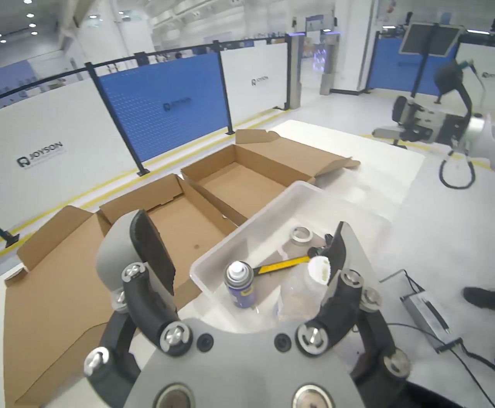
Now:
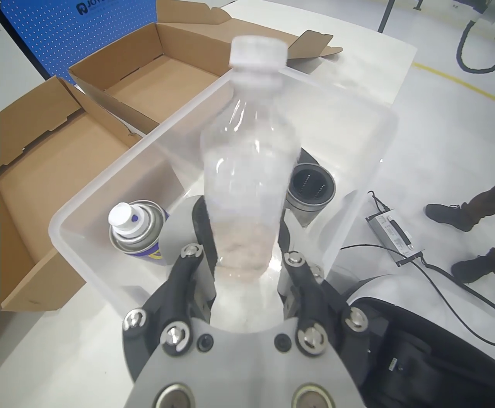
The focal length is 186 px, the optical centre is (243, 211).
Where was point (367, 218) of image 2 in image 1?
[402, 298]
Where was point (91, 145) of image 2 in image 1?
[187, 217]
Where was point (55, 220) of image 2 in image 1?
[193, 265]
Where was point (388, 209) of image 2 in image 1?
[422, 290]
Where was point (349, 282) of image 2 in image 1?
hidden
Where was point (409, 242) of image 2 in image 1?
[447, 327]
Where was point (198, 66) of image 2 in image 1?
[258, 171]
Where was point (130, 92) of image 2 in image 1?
[213, 185]
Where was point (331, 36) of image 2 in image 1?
[350, 157]
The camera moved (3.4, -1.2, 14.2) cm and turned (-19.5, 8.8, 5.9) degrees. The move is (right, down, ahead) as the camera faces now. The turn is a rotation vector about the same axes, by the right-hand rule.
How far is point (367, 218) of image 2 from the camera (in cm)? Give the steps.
Same point in image 1: (402, 298)
Lens distortion: too large to triangulate
Estimated depth ≈ 99.7 cm
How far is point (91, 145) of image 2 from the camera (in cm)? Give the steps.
Same point in image 1: (187, 217)
Lens distortion: too large to triangulate
Estimated depth ≈ 30.6 cm
